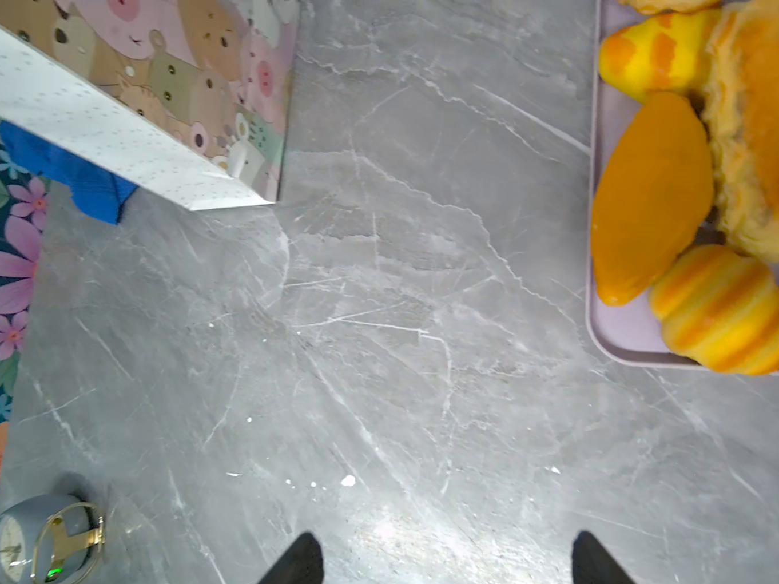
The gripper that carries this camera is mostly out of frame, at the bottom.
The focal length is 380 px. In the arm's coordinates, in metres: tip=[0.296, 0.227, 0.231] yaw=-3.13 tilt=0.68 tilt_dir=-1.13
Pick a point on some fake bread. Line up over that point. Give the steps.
Fake bread: pixel (652, 196)
Spot straight below the gripper: (529, 439)
Error right in the image ≈ 0.086 m
Error up in the image ≈ 0.148 m
Image right, in the arm's axes = (cos(yaw), sin(yaw)) = (cos(-3.13), sin(-3.13)) = (-1.000, -0.012)
Image up, in the arm's axes = (-sin(yaw), cos(yaw)) = (0.012, -1.000)
Move = error right * image right + error up * image up = 0.086 * (-1.000, -0.012) + 0.148 * (0.012, -1.000) = (-0.084, -0.149) m
Target = tip + move = (0.296, 0.227) + (-0.084, -0.149) = (0.212, 0.078) m
Length of the move = sqrt((-0.084)^2 + (-0.149)^2) = 0.171 m
Lined up to begin with (within 0.02 m)? 0.171 >= 0.02, so no
